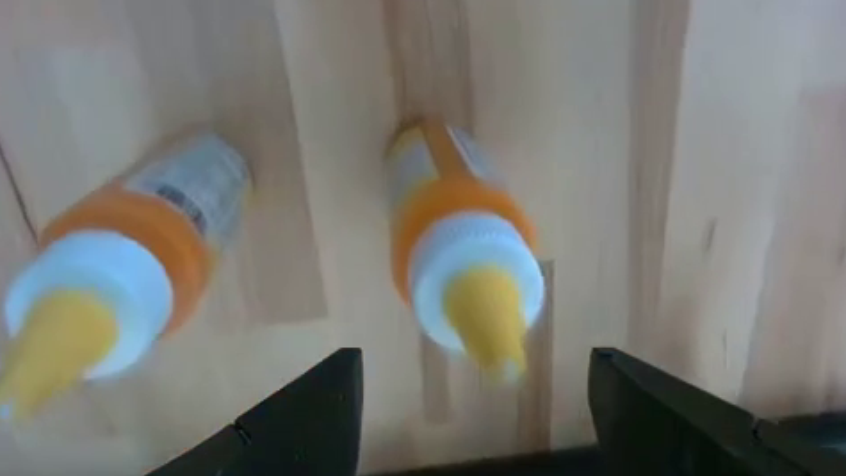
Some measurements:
(1) Can you see if the bottle @ x=109, y=286 is left of the fingertips?
A. Yes
B. No
Solution: A
(2) What's the range from the camera to the bottle @ x=109, y=286?
A. 11 centimeters
B. 21 centimeters
Solution: A
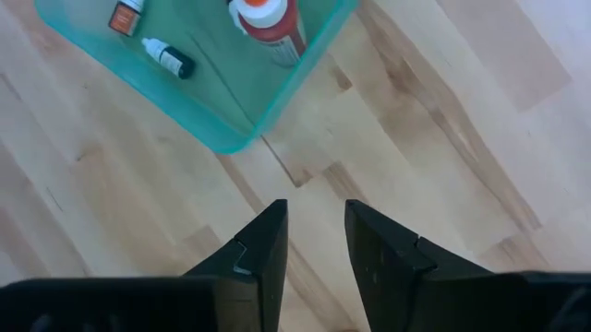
(3) Can you see if the teal tray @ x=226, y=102 is left of the fingertips?
A. No
B. Yes
Solution: B
(4) What's the range from the camera to the bottle @ x=169, y=56?
A. 7 centimeters
B. 25 centimeters
C. 13 centimeters
Solution: B
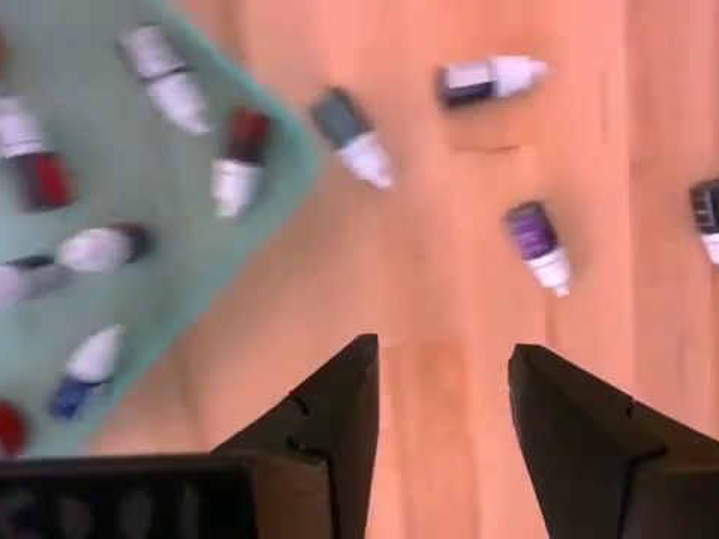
(5) Can you see if the small white-capped bottle @ x=716, y=207 is left of the fingertips?
A. No
B. Yes
Solution: A
(6) What's the range from the camera to the small white-capped bottle @ x=716, y=207?
A. 6 centimeters
B. 23 centimeters
C. 12 centimeters
Solution: B
